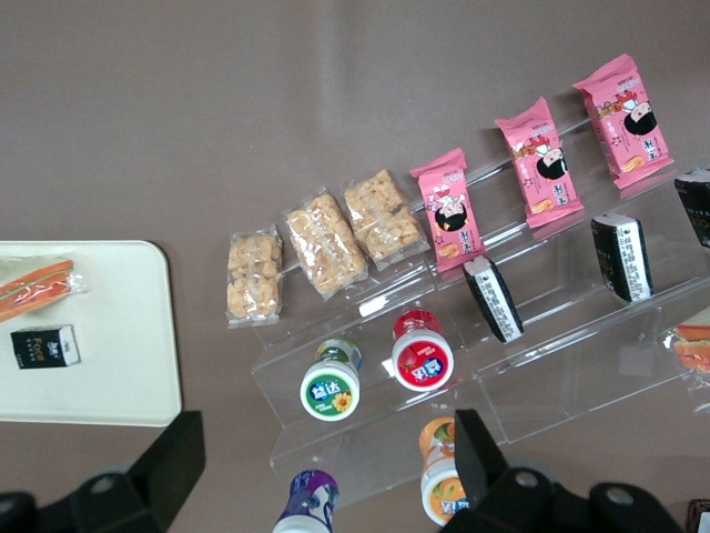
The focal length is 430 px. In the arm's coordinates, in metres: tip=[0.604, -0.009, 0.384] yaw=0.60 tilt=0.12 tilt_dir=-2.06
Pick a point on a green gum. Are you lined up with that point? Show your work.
Green gum: pixel (331, 384)
Spot straight below the gripper: (383, 259)
Error right in the image ≈ -0.042 m
Error up in the image ≈ -0.097 m
Image right, in the arm's axes = (cos(yaw), sin(yaw)) = (cos(0.60), sin(0.60)) = (0.825, 0.565)
Image up, in the arm's axes = (-sin(yaw), cos(yaw)) = (-0.565, 0.825)
Move = error right × image right + error up × image up = -0.042 × (0.825, 0.565) + (-0.097) × (-0.565, 0.825) = (0.020, -0.104) m
Target = tip + move = (0.604, -0.009) + (0.020, -0.104) = (0.624, -0.113) m
Distance to move = √(0.020² + (-0.104)²) = 0.106 m
Lined up (within 0.02 m)? 0.106 ≥ 0.02, so no
